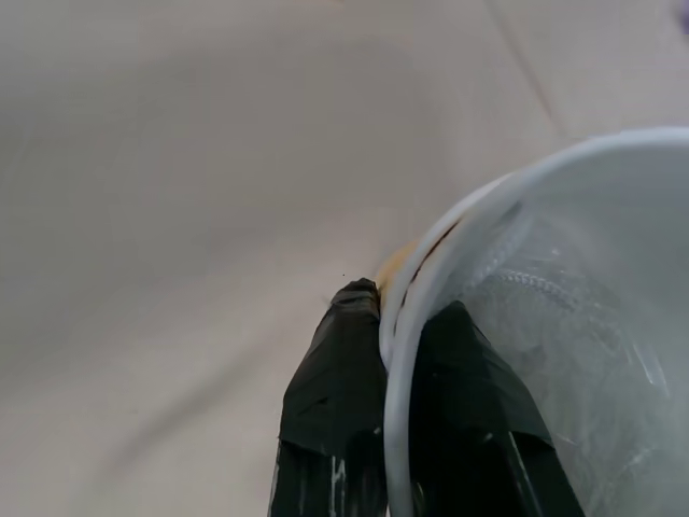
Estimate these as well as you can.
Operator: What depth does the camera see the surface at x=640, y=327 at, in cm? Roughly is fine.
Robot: The estimated depth of the surface at x=640, y=327 from the camera is 11 cm.
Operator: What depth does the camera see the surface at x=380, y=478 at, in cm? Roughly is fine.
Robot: The estimated depth of the surface at x=380, y=478 from the camera is 6 cm.
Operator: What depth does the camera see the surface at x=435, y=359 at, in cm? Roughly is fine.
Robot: The estimated depth of the surface at x=435, y=359 from the camera is 6 cm.
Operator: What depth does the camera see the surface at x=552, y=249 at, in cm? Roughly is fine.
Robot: The estimated depth of the surface at x=552, y=249 from the camera is 11 cm.
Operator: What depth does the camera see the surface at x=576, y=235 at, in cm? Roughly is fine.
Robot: The estimated depth of the surface at x=576, y=235 from the camera is 10 cm.
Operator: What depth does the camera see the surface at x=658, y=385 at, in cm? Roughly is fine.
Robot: The estimated depth of the surface at x=658, y=385 from the camera is 11 cm.
